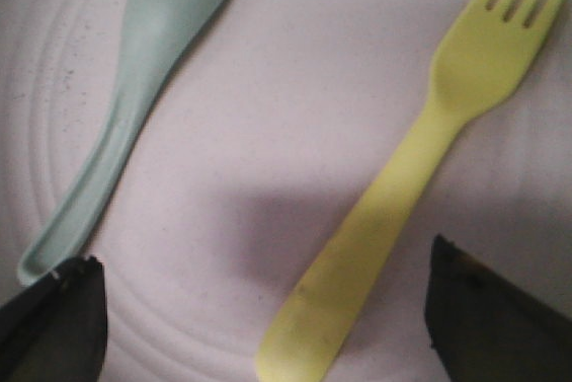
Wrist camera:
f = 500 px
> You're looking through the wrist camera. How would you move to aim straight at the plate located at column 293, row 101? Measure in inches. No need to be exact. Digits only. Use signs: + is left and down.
(+0, -1)
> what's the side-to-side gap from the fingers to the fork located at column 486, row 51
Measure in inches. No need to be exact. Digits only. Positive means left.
-3
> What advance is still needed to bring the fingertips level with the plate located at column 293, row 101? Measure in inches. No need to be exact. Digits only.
3
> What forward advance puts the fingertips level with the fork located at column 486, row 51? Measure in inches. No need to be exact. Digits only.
2
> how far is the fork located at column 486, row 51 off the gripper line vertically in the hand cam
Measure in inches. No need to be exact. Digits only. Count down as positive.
-2
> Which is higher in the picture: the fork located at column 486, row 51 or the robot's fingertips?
the fork located at column 486, row 51
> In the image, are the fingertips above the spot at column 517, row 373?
yes
